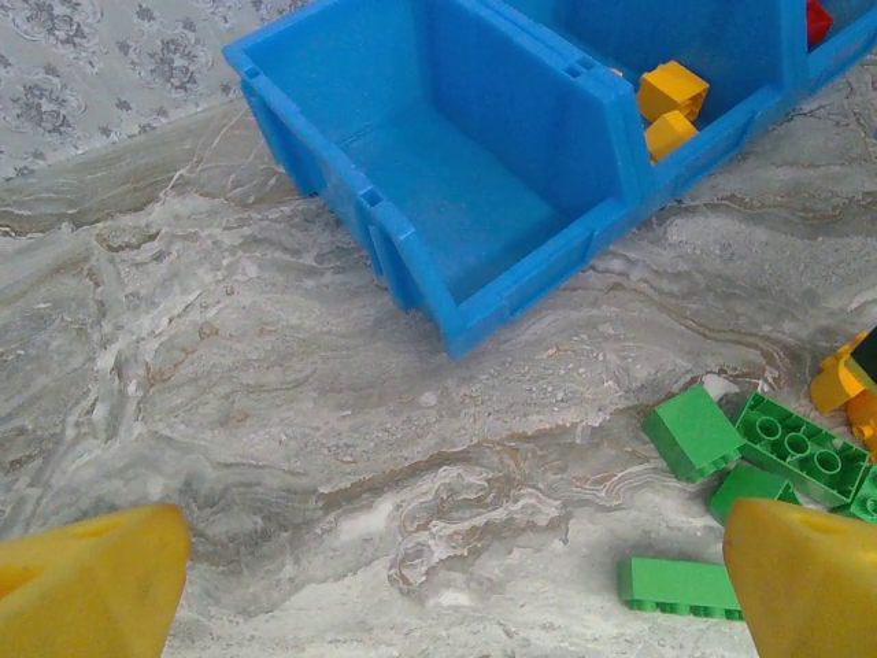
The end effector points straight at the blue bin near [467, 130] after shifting twelve millimetres to the right and thirty-one millimetres up.
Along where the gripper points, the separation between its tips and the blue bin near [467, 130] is three hundred eighty-two millimetres.
